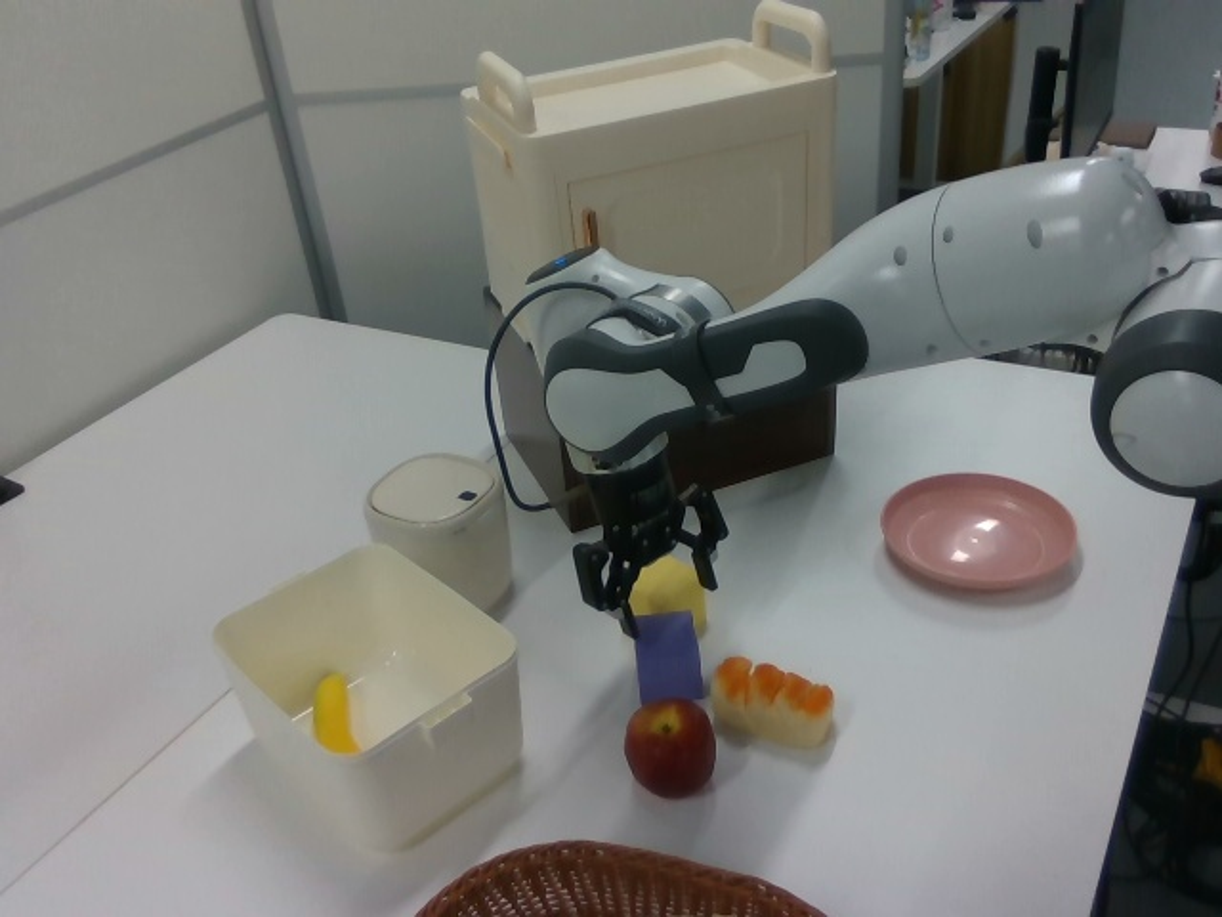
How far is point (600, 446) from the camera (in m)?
0.838
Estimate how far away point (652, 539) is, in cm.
102.7
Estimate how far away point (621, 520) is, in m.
1.004
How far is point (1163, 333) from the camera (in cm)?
60.4
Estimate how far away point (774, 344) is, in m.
0.740
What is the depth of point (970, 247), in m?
0.681
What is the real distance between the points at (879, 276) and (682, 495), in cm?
38.6
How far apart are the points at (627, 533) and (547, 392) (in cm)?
22.1
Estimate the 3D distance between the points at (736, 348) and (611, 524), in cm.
29.8
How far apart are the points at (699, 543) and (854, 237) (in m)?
0.395
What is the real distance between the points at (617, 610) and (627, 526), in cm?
8.4
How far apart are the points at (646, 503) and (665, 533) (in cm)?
5.3
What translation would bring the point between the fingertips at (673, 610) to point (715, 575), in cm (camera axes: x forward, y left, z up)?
0.4, -3.9, 3.1
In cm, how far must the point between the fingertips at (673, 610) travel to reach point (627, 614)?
5.7
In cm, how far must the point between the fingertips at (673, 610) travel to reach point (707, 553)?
6.3
